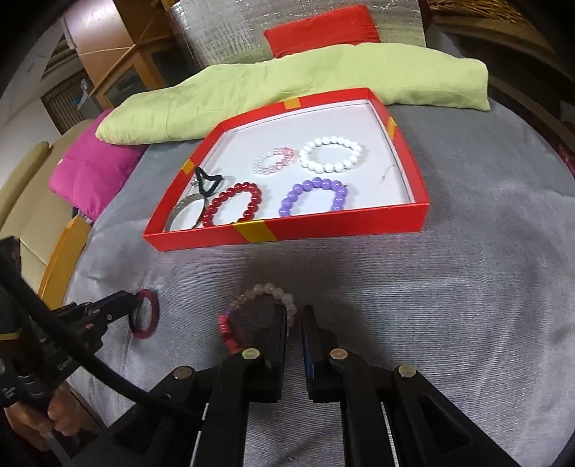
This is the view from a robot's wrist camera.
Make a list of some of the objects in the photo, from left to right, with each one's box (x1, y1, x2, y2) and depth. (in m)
1. silver bangle: [164, 193, 208, 232]; 0.246 m
2. black hair tie: [194, 167, 223, 198]; 0.266 m
3. red bead bracelet: [202, 182, 262, 227]; 0.206 m
4. pink and white bracelet: [218, 282, 298, 353]; 0.136 m
5. pink and white bracelet: [252, 147, 295, 175]; 0.236 m
6. purple bead bracelet: [279, 177, 348, 217]; 0.175 m
7. white bead bracelet: [299, 136, 362, 174]; 0.200 m

